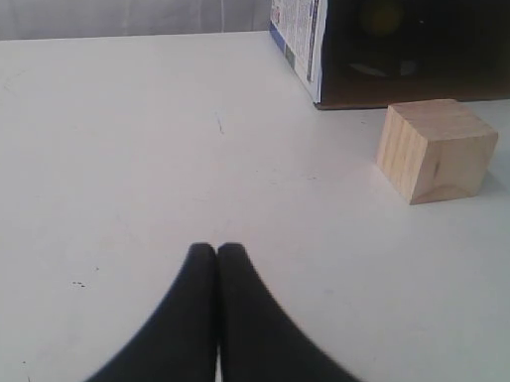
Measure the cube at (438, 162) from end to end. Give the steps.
Real span ≈ 8.1 cm
Endpoints: (432, 100), (442, 199)
Span in pixels = √((442 − 432)² + (199 − 100)²) = 100 px
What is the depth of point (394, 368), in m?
0.26
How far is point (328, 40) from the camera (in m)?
0.46
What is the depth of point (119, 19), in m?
0.70
